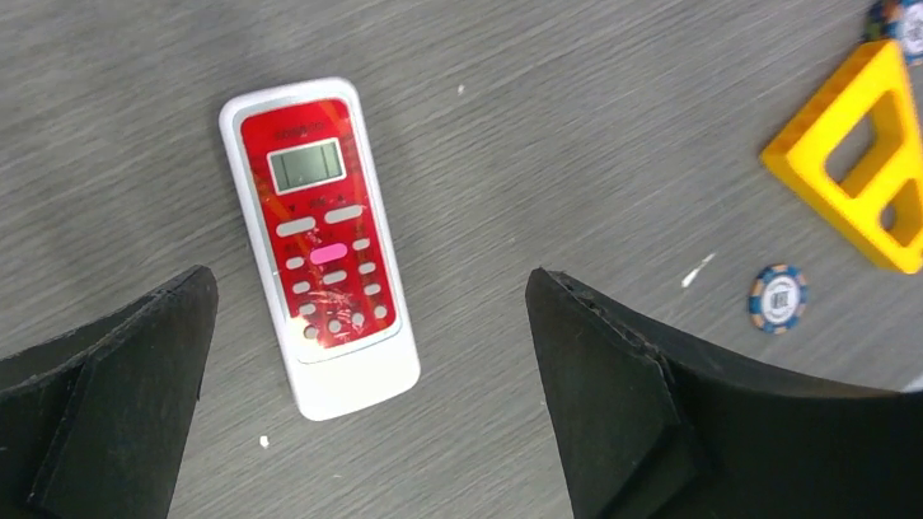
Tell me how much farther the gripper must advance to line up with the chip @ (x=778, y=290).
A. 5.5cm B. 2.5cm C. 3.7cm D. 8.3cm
D. 8.3cm
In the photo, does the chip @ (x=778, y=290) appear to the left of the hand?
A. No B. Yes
A. No
